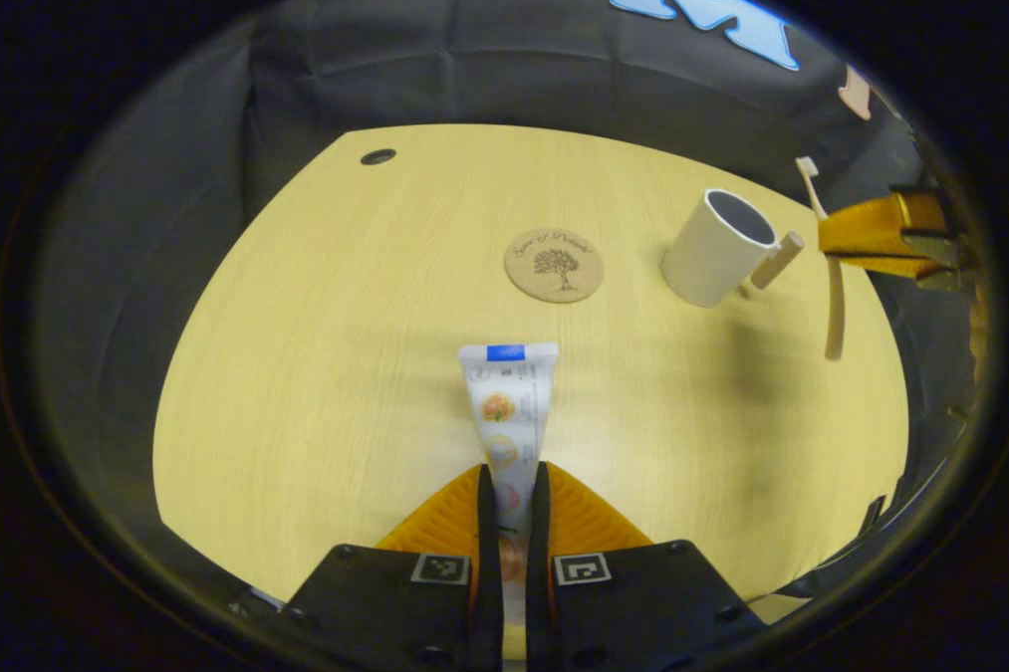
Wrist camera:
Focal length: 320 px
Operator: From the camera's viewpoint, would 'go right of the toothpaste' be a good hint for finding the white cup?
Robot: yes
Operator: Turn the image upside down: which of the white cup or the toothpaste would now appear lower?
Robot: the white cup
Operator: From the camera's view, to catch the white cup before it topples sideways into the toothpaste, put the support on its right or left side?
Robot: left
Operator: Calling sorted(objects, key=lambda o: o.y) on pixel coordinates with y pointing down, which is last, the toothpaste or the white cup?
Robot: the toothpaste
